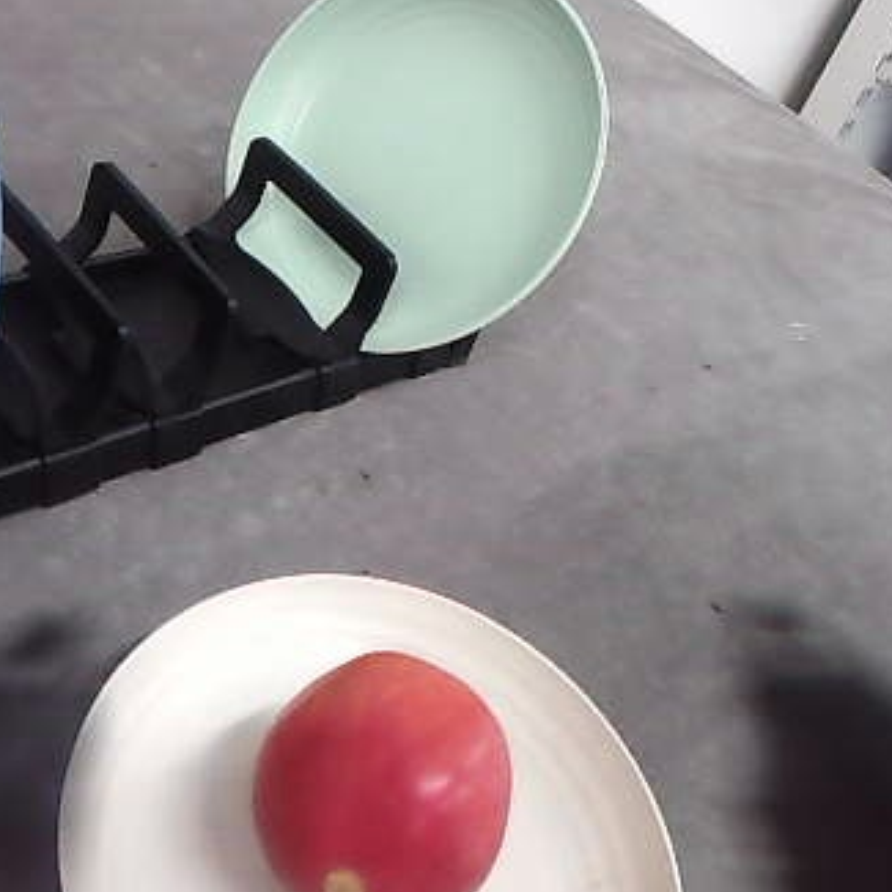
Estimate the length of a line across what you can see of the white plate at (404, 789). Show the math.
Physical span ≈ 19.9 cm
Endpoints: (64, 789), (646, 789)
Span in pixels = 646 − 64 = 582 px
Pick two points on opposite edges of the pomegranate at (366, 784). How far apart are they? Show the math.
Physical span ≈ 7.5 cm
Endpoints: (270, 736), (499, 850)
Span in pixels = √((499 − 270)² + (850 − 736)²) = 256 px
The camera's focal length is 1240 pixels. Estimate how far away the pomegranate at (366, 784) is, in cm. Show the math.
Depth = focal length × physical span / span in pixels = 1240 × 7.5 / 256 = 36.3 cm
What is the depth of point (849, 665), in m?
0.11
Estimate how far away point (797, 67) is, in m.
1.76
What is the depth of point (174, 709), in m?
0.42
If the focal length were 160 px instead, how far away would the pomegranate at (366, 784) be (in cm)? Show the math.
Depth = focal length × physical span / span in pixels = 160 × 7.5 / 256 = 4.7 cm
